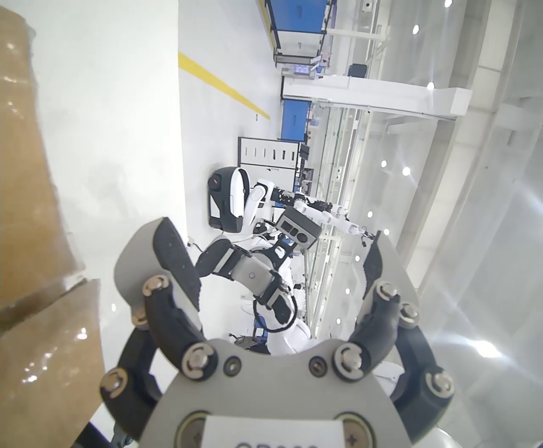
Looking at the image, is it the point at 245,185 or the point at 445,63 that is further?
the point at 445,63

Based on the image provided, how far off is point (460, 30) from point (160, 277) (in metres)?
6.33

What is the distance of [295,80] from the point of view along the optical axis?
4551mm

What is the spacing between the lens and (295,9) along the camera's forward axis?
113.24 inches

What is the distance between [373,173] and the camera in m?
5.89

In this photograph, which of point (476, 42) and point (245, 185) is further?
point (476, 42)

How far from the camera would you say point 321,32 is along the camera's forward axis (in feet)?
10.85

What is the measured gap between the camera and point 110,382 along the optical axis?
0.06 m

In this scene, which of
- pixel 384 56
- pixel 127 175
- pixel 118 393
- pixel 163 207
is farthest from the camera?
pixel 384 56

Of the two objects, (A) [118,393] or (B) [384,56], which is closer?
(A) [118,393]

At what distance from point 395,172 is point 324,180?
2.00 m

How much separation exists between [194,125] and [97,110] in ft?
5.49

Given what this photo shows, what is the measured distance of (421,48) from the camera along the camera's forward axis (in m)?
4.07

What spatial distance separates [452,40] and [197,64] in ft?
16.68

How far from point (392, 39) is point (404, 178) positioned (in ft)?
10.53

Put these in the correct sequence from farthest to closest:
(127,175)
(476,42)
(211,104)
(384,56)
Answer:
(384,56), (476,42), (211,104), (127,175)

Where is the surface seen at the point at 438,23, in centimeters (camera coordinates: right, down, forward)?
(330.4, -410.6, 362.1)

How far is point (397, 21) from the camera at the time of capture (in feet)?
13.32

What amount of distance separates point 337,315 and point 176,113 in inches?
328.49

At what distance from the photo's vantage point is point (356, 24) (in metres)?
4.18

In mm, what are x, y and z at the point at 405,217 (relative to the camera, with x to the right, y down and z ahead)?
(3403, -182, 5299)

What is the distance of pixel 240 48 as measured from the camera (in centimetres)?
238.2

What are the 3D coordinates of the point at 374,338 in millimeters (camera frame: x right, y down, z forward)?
(33, 39, 66)
